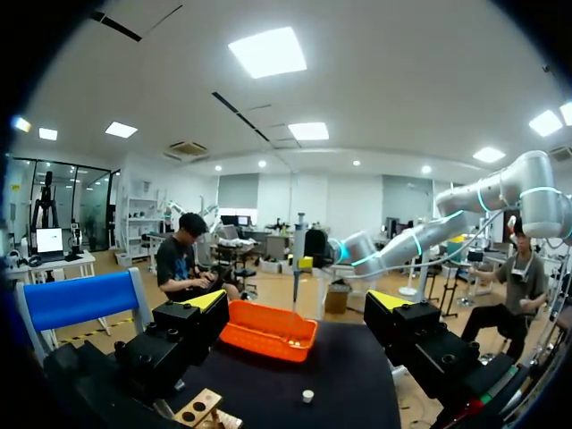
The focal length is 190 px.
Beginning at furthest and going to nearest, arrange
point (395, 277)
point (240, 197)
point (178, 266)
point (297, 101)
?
point (240, 197) > point (395, 277) > point (297, 101) > point (178, 266)

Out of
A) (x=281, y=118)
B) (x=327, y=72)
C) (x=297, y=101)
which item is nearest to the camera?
(x=327, y=72)

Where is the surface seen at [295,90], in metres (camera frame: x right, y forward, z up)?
(0.004, 1.834, 1.565)

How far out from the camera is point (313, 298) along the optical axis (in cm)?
265.7

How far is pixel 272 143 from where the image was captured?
355.8cm

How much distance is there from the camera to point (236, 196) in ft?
18.873

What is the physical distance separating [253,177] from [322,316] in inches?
182.62

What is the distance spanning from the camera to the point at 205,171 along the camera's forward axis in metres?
5.259

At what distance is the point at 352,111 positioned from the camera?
2.186m

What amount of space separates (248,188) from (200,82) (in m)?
4.212

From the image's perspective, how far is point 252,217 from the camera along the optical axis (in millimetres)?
5617

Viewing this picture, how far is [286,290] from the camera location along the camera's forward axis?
9.499 feet

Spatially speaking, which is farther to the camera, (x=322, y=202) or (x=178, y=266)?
(x=322, y=202)

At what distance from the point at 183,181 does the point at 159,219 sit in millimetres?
1442

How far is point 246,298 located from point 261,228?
10.646 feet

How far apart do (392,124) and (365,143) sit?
89.7cm

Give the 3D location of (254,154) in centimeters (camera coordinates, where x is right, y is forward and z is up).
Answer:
(-90.0, 393.9, 154.1)

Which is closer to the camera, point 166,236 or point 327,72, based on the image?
point 327,72

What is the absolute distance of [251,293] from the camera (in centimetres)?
262.1

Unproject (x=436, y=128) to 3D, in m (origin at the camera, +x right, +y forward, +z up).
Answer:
(2.167, 2.025, 1.465)

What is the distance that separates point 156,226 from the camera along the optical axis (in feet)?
13.136

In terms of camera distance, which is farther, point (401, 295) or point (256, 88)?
point (401, 295)

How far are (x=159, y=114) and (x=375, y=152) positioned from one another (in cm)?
390.4
